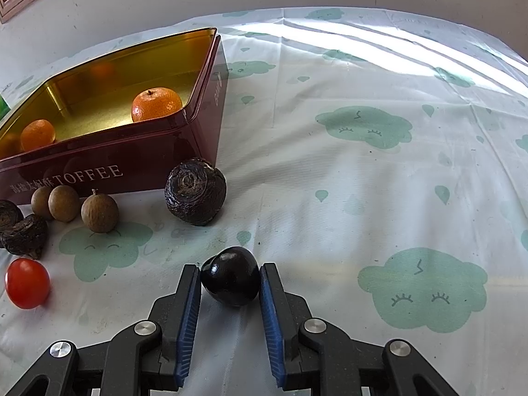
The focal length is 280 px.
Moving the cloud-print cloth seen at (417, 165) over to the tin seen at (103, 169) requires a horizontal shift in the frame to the left.
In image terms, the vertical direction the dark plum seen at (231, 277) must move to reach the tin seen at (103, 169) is up.
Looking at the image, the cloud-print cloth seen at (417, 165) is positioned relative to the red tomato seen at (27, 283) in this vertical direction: up.
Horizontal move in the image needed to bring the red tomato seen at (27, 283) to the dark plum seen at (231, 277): right.
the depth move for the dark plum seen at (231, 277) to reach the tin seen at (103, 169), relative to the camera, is farther
